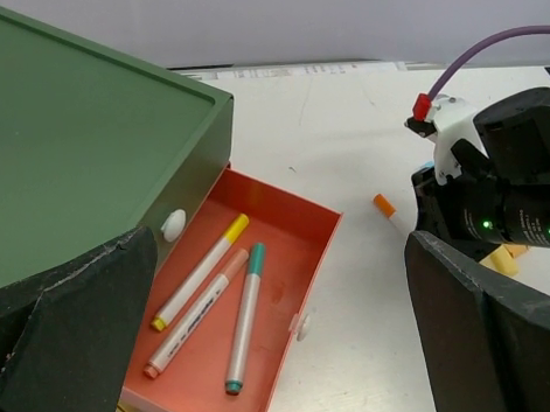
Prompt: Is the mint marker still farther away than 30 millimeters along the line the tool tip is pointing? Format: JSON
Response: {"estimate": true}

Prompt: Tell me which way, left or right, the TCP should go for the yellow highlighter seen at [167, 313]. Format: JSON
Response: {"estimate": "left"}

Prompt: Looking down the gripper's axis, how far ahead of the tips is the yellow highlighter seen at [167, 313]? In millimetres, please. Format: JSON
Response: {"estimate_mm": 65}

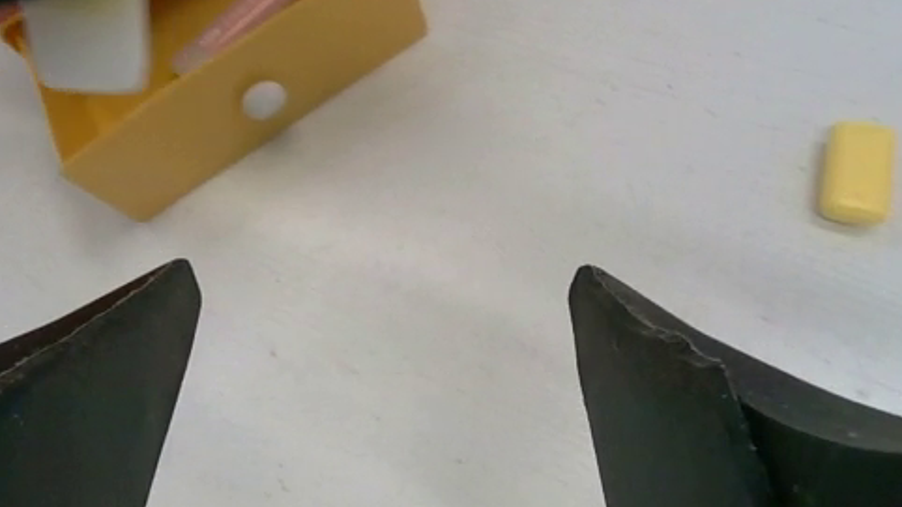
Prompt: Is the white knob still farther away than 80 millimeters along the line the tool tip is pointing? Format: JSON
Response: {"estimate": true}

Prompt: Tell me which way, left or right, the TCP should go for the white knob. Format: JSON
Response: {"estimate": "left"}

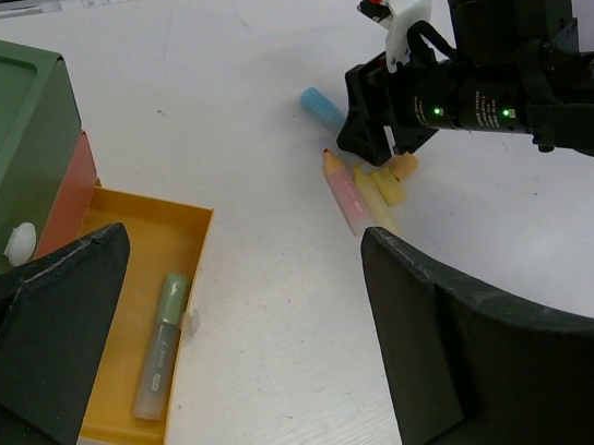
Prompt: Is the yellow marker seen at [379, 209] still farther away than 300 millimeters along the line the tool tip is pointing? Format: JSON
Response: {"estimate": false}

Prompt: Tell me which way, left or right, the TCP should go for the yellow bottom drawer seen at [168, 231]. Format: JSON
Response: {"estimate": "left"}

